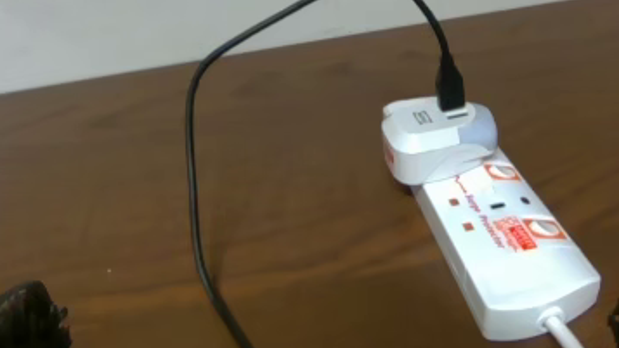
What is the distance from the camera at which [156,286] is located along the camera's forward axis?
13.63 inches

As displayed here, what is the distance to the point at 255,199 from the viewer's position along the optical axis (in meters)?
0.40

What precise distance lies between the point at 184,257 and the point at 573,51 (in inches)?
15.85

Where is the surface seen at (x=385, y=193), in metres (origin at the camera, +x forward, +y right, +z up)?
(0.387, 0.053, -0.013)

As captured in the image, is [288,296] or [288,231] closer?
[288,296]

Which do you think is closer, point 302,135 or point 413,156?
point 413,156

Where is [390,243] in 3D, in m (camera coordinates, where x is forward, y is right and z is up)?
(0.347, 0.050, -0.042)

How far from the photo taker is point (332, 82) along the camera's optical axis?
531mm

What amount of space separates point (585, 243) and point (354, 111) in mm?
218

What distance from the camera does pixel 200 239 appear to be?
37.7 centimetres

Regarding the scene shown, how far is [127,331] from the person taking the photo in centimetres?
32.1

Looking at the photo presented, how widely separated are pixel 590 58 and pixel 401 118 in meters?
0.26

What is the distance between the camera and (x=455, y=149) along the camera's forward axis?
1.118ft

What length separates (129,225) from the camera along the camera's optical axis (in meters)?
0.40

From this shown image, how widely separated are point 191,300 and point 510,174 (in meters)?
0.21

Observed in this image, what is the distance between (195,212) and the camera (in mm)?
386

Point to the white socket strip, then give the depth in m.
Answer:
(503, 241), 0.300 m
